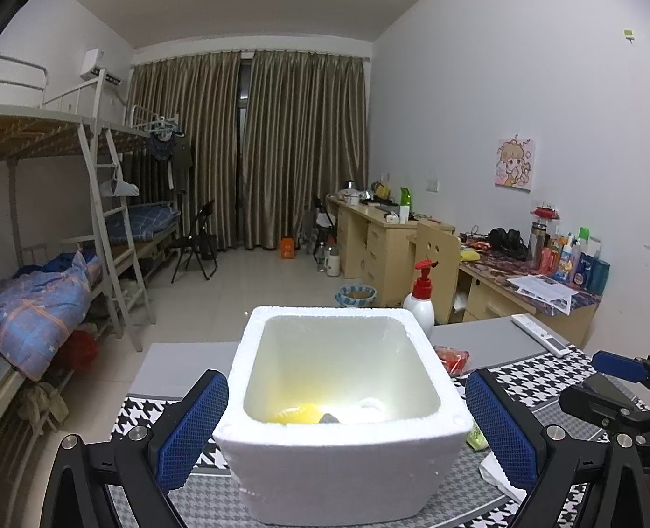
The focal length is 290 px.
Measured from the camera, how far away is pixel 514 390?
37.4 cm

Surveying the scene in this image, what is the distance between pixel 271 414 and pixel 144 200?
156.05 inches

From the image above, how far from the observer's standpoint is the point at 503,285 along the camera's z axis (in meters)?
0.855

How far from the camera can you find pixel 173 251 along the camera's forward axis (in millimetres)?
3354

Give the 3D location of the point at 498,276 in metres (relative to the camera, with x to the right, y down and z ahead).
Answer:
(0.648, 0.036, 0.940)

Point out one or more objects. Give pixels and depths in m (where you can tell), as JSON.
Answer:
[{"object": "white foam box", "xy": [344, 466], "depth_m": 0.152}, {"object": "grey cloth", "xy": [330, 418]}]

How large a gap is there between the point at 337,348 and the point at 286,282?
247.5 cm

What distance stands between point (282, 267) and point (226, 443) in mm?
3059

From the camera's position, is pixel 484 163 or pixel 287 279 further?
pixel 287 279

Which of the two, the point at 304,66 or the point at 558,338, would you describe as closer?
the point at 558,338

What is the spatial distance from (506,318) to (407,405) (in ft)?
1.764

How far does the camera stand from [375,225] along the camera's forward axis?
2056 mm

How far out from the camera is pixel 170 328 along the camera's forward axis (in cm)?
185.4

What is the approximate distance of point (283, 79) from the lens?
3.192 metres

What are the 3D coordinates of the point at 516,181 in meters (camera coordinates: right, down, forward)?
(1.084, -0.501, 1.336)

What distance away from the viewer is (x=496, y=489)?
0.692ft

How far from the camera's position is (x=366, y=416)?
31.9 cm

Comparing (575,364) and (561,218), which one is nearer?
(575,364)
